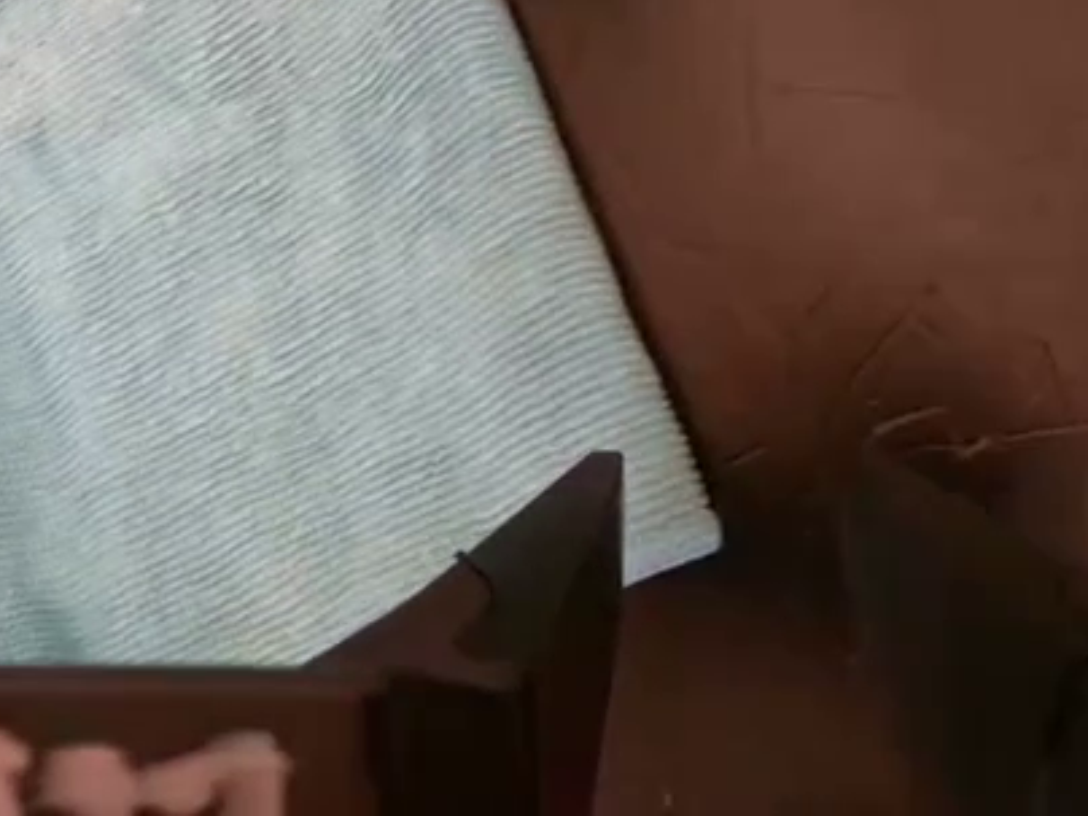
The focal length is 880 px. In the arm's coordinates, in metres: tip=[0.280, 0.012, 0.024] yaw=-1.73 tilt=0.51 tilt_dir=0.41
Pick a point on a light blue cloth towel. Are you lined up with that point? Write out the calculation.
Light blue cloth towel: at (249, 335)
Going straight down, the gripper lands at: (768, 464)
Error right in the picture ≈ -0.092 m
Error up in the picture ≈ 0.021 m
Picture right, in the arm's axes = (cos(yaw), sin(yaw)) = (cos(-1.73), sin(-1.73)) = (-0.159, -0.987)
Picture up, in the arm's axes = (-sin(yaw), cos(yaw)) = (0.987, -0.159)
Move = error right × picture right + error up × picture up = -0.092 × (-0.159, -0.987) + 0.021 × (0.987, -0.159) = (0.035, 0.087) m
Target = tip + move = (0.280, 0.012) + (0.035, 0.087) = (0.315, 0.099) m
Length of the move = √(0.035² + 0.087²) = 0.094 m
Lined up (within 0.02 m)? 0.094 ≥ 0.02, so no
